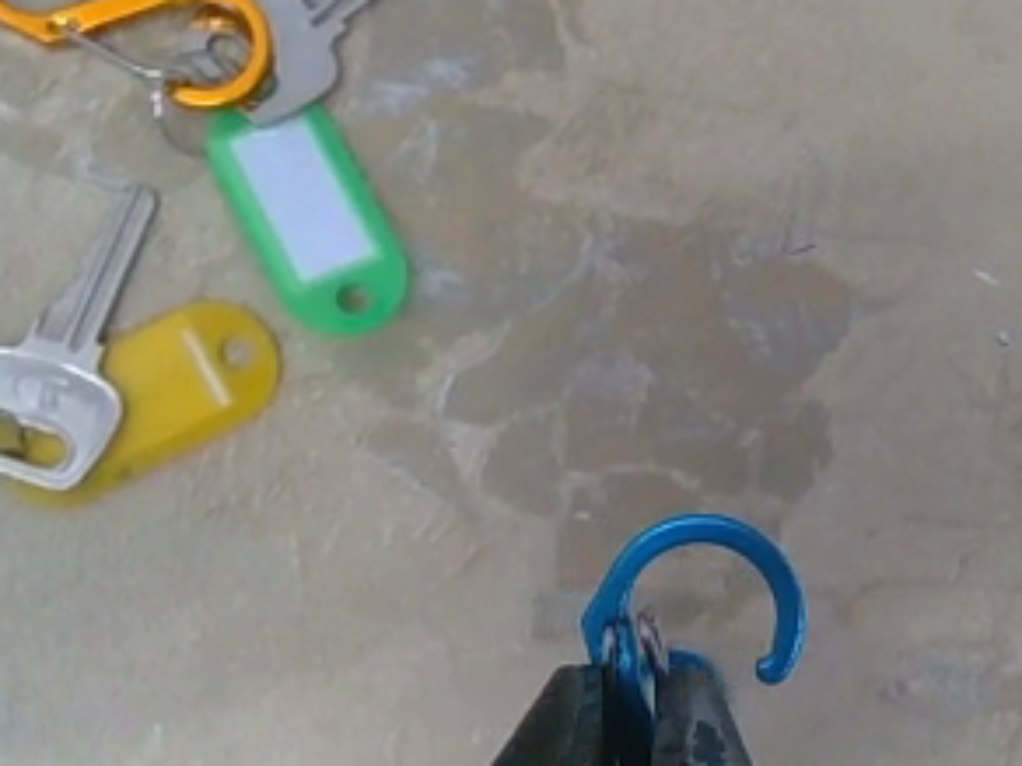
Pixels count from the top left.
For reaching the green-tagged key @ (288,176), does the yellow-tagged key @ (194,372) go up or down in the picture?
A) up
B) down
A
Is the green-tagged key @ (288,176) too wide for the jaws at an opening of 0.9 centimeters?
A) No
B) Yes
B
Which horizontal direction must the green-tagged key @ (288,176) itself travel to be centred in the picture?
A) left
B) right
B
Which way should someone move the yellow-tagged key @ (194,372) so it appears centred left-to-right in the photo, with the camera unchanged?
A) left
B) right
B
